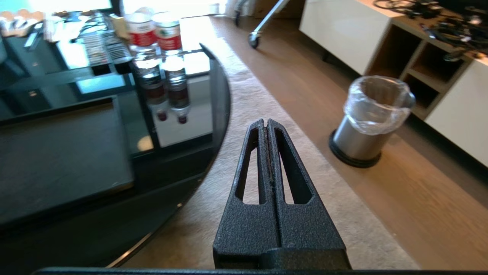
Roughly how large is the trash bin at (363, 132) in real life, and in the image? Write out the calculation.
True size: about 36.5 cm
Opposite edges: (348, 163), (391, 78)
Size in the image = sqrt((391 - 348)^2 + (163 - 78)^2) = 95 px
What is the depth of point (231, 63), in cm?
149.7
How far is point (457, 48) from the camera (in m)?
0.890
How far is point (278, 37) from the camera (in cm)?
178.5
